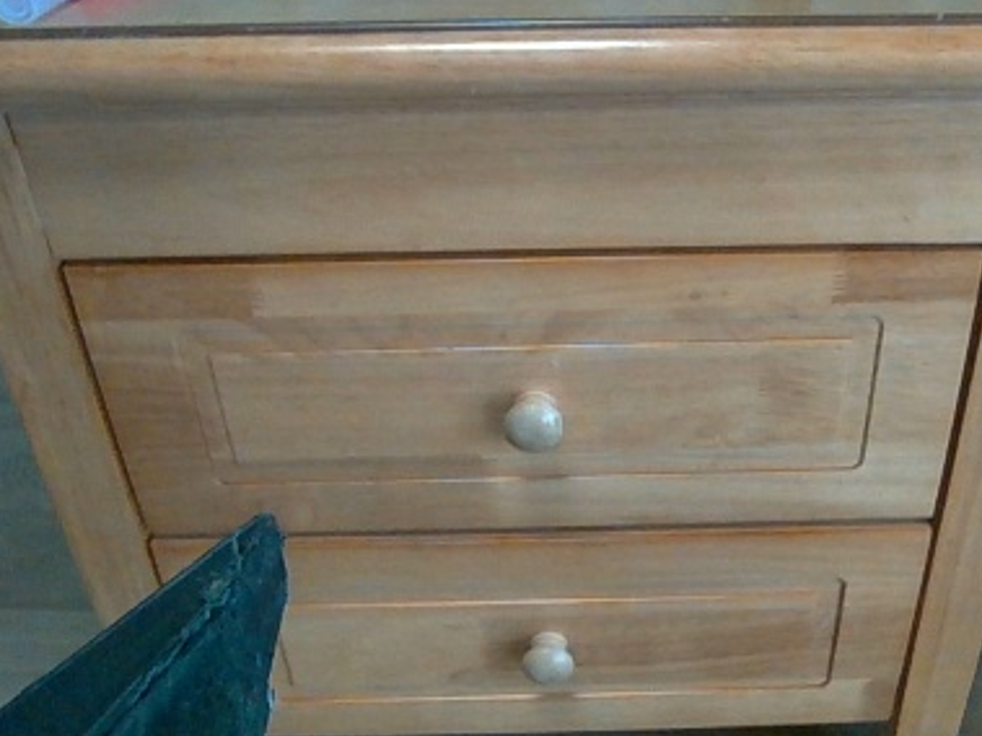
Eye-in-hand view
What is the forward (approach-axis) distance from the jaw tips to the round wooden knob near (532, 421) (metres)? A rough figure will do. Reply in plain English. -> Along the tool axis, the round wooden knob near (532, 421) sits beyond the tool tip by 0.28 metres.
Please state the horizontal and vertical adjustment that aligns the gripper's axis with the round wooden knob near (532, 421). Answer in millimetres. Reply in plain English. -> The sideways and vertical offset from the gripper's axis to the round wooden knob near (532, 421) is 39 millimetres left and 187 millimetres down.
